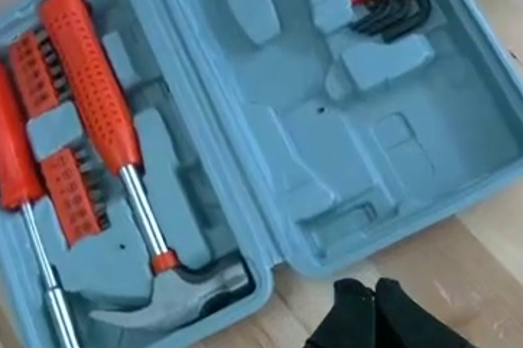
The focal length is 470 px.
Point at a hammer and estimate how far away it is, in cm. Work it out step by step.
Position in the image: (188, 289)
Edge pixels: (119, 325), (243, 263)
Size in the image = √((243 − 119)² + (325 − 263)²) = 139 px
Actual size ≈ 6.3 cm
Depth = focal length × actual size / size in the image = 470 × 6.3 / 139 = 21.3 cm
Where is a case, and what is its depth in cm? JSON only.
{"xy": [328, 136], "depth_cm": 22.2}
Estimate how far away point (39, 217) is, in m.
0.23
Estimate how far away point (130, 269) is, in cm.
21.7
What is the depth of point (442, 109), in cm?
21.4
